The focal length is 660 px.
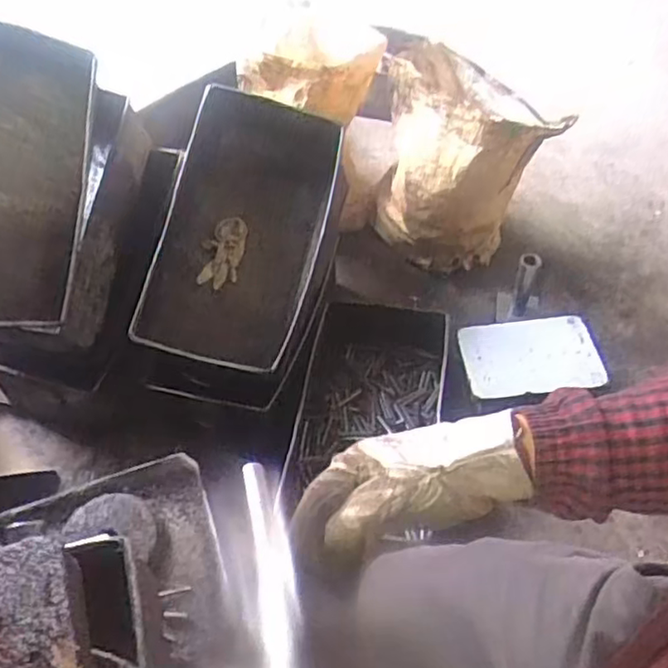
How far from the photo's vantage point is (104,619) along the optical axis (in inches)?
29.10

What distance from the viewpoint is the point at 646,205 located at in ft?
7.100

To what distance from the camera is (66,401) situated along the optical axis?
1576mm

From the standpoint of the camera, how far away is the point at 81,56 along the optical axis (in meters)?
1.421

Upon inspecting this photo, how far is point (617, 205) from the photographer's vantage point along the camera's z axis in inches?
85.24

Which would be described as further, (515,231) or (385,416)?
(515,231)

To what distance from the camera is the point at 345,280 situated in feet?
6.310

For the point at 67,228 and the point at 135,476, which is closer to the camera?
the point at 135,476

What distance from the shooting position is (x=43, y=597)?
446 millimetres

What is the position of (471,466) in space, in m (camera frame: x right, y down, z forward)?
(0.095, 0.091, 0.455)

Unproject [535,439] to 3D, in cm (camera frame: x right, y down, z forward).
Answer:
(14.7, 7.7, 48.0)

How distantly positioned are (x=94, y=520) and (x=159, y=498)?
102 mm

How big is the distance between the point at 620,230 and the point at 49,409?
175.7 cm

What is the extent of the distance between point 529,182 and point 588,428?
1.851 meters

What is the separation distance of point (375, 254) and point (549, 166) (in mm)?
749

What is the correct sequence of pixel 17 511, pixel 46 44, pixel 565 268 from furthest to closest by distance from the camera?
pixel 565 268 → pixel 46 44 → pixel 17 511

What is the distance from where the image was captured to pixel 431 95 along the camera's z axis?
150.0 centimetres

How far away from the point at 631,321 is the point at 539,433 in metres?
1.537

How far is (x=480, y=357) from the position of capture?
1.544 metres

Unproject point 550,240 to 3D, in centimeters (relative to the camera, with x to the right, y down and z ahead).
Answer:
(67.1, -28.9, 204.0)

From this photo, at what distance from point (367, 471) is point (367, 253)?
1558 mm

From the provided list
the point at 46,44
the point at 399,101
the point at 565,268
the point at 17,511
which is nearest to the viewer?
the point at 17,511

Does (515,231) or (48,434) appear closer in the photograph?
(48,434)
